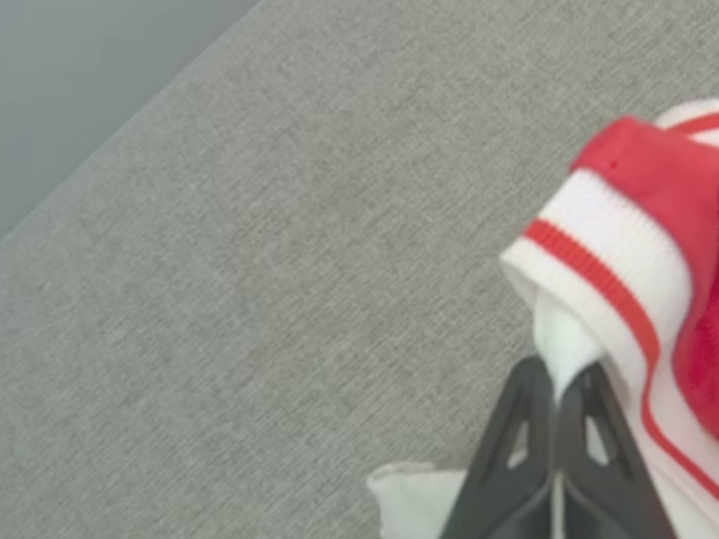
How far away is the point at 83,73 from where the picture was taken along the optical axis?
1.683 feet

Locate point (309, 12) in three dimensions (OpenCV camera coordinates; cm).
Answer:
(-1.7, -9.7, 28.2)

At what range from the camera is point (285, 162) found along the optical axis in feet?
0.855

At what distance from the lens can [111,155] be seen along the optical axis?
0.984ft

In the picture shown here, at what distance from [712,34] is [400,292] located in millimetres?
128

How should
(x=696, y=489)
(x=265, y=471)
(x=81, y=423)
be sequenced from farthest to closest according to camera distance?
(x=81, y=423)
(x=265, y=471)
(x=696, y=489)

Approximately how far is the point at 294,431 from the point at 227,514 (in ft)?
0.107

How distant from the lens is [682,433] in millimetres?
145

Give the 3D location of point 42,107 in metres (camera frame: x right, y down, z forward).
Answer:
(-0.200, -0.104, 0.518)

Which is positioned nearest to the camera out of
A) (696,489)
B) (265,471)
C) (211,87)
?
(696,489)

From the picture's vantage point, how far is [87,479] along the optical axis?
250mm

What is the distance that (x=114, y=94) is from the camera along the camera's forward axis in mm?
534

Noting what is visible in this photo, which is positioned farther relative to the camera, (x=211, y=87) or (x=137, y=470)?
(x=211, y=87)

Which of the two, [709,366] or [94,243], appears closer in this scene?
[709,366]

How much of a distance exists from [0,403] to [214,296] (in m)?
0.089

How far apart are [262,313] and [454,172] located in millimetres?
79

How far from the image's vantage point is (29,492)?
25.8 centimetres

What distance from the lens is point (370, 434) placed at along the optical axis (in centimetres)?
21.4

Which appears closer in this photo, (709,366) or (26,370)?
(709,366)

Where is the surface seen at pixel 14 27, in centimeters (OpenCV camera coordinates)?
(-19.6, -14.0, 47.2)

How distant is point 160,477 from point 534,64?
0.181 meters

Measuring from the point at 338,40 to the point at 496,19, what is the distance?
6.1 cm

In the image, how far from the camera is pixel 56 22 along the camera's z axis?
48.0cm
